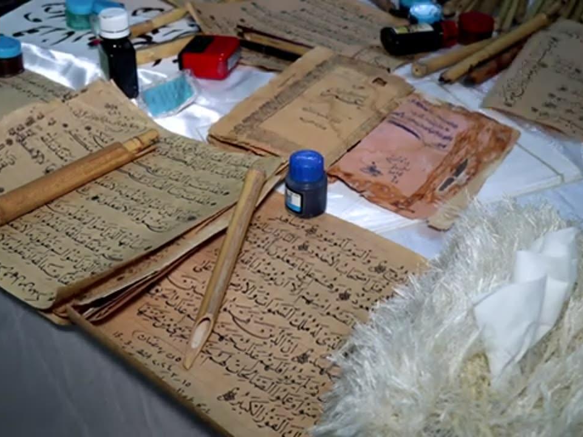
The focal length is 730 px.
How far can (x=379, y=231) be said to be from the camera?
60 cm

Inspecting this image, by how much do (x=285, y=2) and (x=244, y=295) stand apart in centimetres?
57

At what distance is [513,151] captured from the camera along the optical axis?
0.70 m

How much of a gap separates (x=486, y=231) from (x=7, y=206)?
0.37 meters

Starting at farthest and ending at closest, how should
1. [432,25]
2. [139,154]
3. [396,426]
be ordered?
[432,25] → [139,154] → [396,426]

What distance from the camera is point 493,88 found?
0.79 meters

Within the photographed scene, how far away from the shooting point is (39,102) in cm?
71

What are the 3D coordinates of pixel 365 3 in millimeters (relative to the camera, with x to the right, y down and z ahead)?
(101, -293, 1002)

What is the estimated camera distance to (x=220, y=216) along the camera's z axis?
0.58 meters

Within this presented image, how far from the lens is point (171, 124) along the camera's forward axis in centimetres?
73

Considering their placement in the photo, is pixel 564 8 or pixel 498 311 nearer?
pixel 498 311

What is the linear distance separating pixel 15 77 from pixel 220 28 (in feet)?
0.82

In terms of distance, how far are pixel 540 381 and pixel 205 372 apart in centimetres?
20

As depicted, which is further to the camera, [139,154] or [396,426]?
[139,154]

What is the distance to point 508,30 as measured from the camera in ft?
2.96

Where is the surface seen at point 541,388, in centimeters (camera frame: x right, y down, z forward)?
(12, 8, 35)

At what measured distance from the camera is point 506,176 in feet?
2.17

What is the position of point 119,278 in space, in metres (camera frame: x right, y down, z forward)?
(-0.12, 0.04, 0.51)

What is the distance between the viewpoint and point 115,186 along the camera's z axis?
2.06 feet

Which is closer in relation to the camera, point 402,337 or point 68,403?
point 402,337

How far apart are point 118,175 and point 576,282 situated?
396 millimetres

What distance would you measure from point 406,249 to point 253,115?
24 cm

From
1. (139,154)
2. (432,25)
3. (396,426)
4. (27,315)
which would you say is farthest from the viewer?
(432,25)
